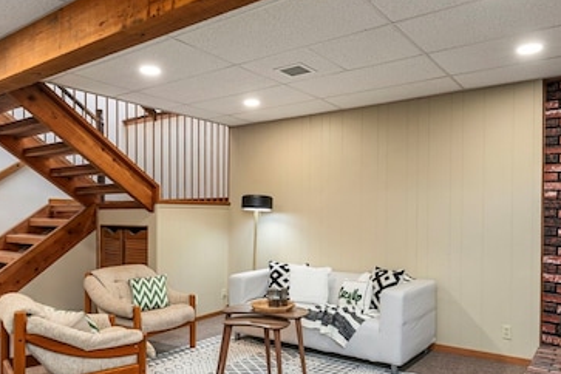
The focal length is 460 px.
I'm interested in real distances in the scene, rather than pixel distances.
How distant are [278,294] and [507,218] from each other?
2.19 m

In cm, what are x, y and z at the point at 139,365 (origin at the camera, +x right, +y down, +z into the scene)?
(-96, 123, 307)

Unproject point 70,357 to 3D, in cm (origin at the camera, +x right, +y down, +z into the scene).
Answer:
(-131, 107, 280)

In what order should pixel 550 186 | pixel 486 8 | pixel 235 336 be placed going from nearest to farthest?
pixel 486 8
pixel 550 186
pixel 235 336

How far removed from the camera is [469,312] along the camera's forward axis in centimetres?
432

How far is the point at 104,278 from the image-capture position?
15.1 ft

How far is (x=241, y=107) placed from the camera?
16.7 feet

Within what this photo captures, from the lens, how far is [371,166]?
4987 mm

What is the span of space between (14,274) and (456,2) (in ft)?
17.0

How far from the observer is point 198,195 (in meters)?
6.83

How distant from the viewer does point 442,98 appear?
15.0 feet

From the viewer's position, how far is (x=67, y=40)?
9.00ft

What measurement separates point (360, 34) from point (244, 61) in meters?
0.95

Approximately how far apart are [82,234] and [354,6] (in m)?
4.69

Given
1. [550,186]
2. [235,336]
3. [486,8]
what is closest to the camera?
[486,8]

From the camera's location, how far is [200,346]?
4.53m

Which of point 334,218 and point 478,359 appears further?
point 334,218

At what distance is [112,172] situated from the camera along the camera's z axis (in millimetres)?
5047

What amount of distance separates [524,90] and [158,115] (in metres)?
5.08

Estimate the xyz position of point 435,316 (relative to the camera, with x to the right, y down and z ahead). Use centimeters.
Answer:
(151, 127, 443)

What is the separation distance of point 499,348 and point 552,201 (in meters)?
1.41

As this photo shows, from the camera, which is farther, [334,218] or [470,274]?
[334,218]

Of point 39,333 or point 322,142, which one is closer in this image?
point 39,333
